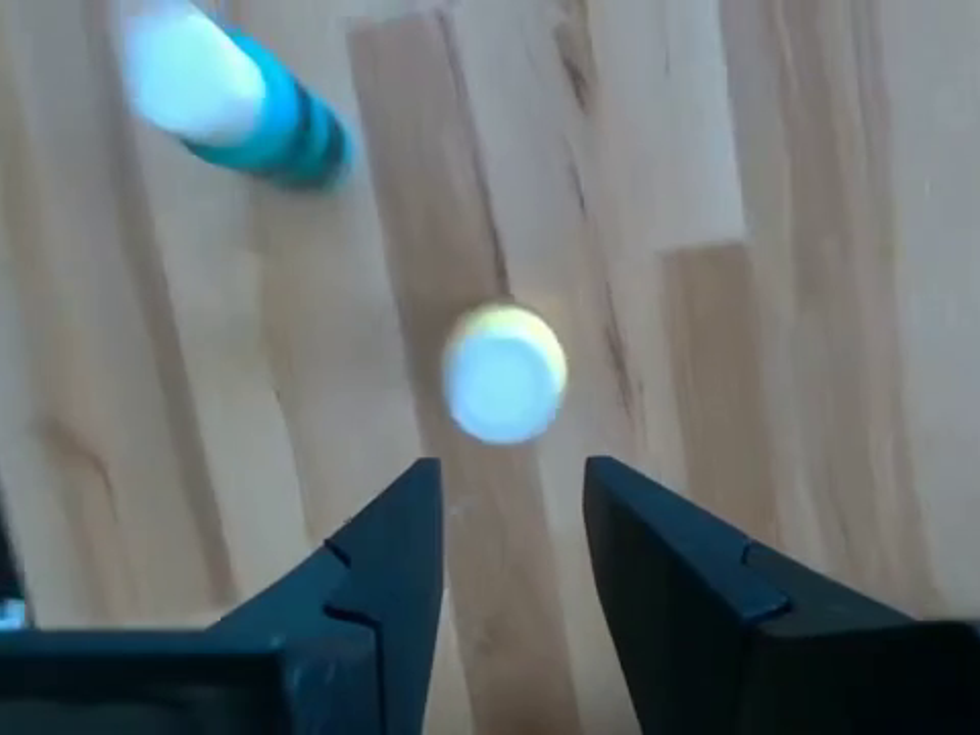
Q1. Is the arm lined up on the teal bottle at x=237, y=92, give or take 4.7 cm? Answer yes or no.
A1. No.

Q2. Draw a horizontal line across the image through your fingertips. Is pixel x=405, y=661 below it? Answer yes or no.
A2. Yes.

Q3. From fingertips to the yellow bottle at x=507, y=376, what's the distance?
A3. Approx. 4.6 cm.

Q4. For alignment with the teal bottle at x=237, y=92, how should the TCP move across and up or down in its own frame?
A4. Left 6.4 cm, then up 6.2 cm.

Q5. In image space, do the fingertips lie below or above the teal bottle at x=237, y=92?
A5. Below.

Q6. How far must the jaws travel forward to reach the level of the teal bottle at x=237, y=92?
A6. Approx. 7.2 cm.

